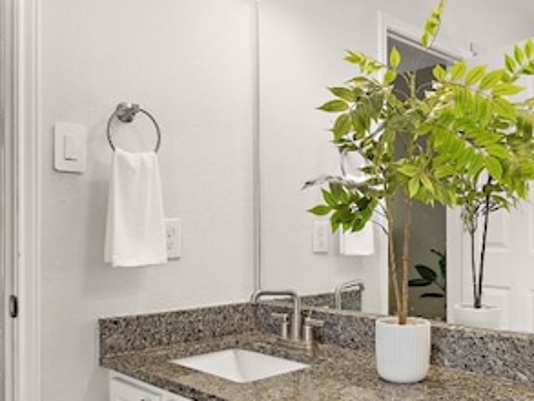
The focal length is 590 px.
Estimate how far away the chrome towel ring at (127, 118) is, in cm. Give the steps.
Edge pixels: (105, 129), (161, 130)
Actual span ≈ 16.6 cm
Apparent span = √((161 − 105)² + (130 − 129)²) = 56 px
Depth = focal length × actual span / apparent span = 590 × 16.6 / 56 = 174.9 cm
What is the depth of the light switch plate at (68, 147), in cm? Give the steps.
Edge pixels: (70, 122), (70, 173)
Actual span ≈ 14.1 cm
Apparent span = 173 − 122 = 51 px
Depth = focal length × actual span / apparent span = 590 × 14.1 / 51 = 163.1 cm
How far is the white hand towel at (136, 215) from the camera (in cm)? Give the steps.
Edge pixels: (137, 152), (136, 267)
Actual span ≈ 32.9 cm
Apparent span = √((137 − 136)² + (267 − 152)²) = 115 px
Depth = focal length × actual span / apparent span = 590 × 32.9 / 115 = 168.8 cm
